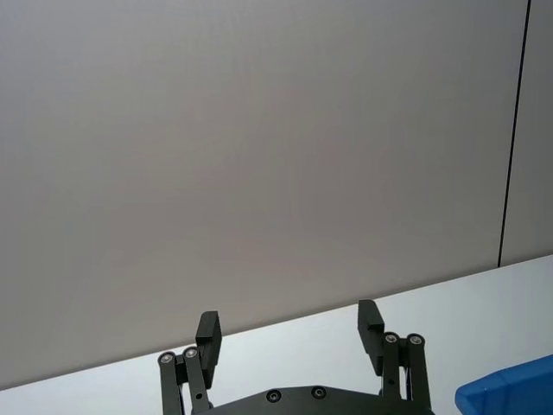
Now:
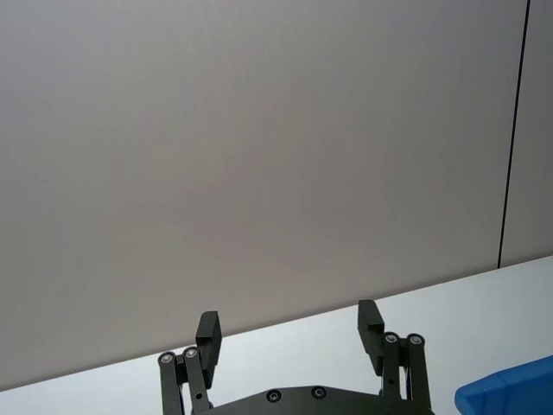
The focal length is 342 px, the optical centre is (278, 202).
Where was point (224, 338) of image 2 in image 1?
[224, 337]
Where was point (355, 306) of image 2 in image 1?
[355, 305]
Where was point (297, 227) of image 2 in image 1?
[298, 227]
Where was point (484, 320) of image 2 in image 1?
[484, 319]
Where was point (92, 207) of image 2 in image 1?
[92, 206]
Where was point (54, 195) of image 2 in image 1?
[54, 194]
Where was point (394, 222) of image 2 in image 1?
[394, 222]
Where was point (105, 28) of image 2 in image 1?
[106, 26]
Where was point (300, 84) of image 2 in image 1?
[301, 83]
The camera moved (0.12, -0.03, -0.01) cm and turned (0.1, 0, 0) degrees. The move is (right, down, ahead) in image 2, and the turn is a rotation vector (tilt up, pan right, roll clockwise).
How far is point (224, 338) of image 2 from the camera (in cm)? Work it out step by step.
Match in image 1: (224, 337)
Lens distortion: small
Without the rotation = (224, 337) rotated by (-0.1, 0, 0) degrees = (224, 338)
Parallax in x = 224 - 224 = 0 px, too small to triangulate
Estimated depth ≈ 53.2 cm
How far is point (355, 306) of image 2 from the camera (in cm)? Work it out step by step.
Match in image 1: (355, 305)
Lens distortion: small
Without the rotation = (355, 305) rotated by (-0.1, 0, 0) degrees = (355, 306)
Parallax in x = 355 - 355 = 0 px, too small to triangulate
Estimated depth ≈ 55.3 cm
